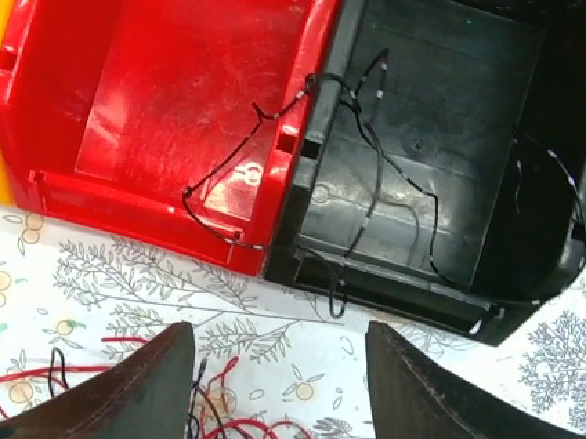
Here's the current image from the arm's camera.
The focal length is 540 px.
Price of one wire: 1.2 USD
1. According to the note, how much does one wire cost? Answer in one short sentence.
One wire costs 1.2 USD.
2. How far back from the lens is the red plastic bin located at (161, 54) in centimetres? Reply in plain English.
Approximately 29.2 cm.
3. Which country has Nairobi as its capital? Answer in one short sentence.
Nairobi is the capital of Kenya.
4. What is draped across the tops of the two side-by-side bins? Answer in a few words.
A thin black wire
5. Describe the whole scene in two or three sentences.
A red plastic bin and a black plastic bin sit side by side on a white surface printed with leafy sprigs, with part of something yellow at the left edge. A thin, kinked black wire lies across the two bins. At the bottom, two dark gripper fingers reach into view near a tangle of red and black wires.
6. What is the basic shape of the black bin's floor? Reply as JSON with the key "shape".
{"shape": "rectangular"}
